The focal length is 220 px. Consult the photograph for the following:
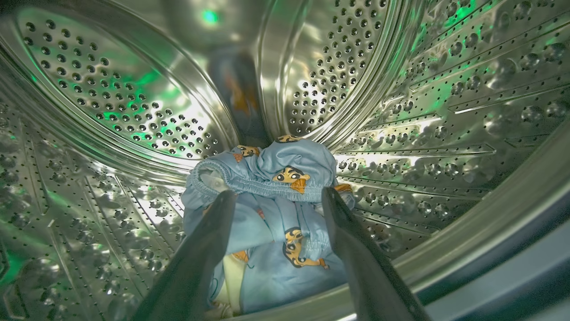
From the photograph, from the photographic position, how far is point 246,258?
6.77 inches

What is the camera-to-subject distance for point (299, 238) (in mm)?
171

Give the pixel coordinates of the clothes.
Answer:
(285, 169)
